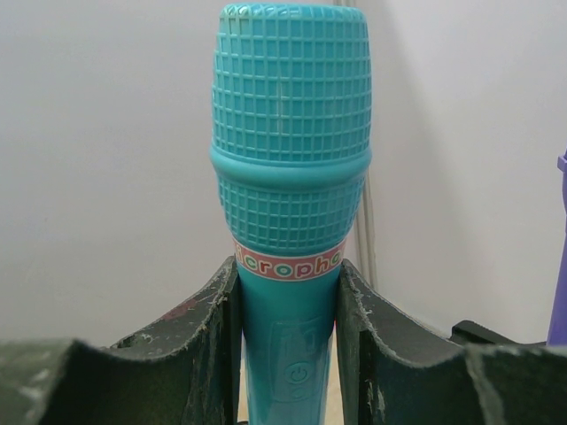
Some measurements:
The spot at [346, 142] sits 9 cm from the camera.
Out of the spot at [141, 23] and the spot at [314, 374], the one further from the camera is the spot at [141, 23].
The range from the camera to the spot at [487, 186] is 59 cm.
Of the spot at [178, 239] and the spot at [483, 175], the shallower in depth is the spot at [483, 175].
